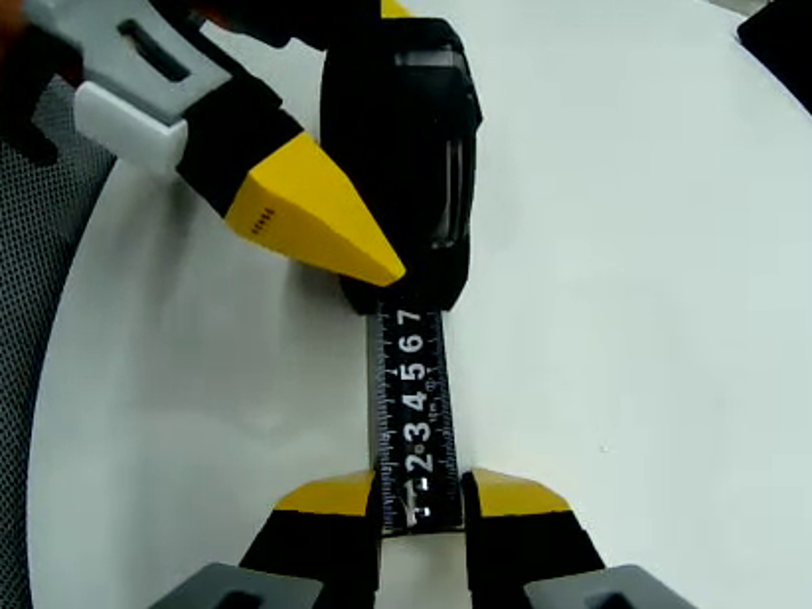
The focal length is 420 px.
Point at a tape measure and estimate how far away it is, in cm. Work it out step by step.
Pixel: (413, 441)
Edge pixels: (375, 422), (451, 414)
Size in pixels = √((451 − 375)² + (422 − 414)²) = 76 px
Actual size ≈ 2.3 cm
Distance = focal length × actual size ÷ size in pixels = 420 × 2.3 ÷ 76 = 12.7 cm
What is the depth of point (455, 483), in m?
0.112
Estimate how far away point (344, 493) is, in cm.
8.9
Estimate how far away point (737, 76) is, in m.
0.263
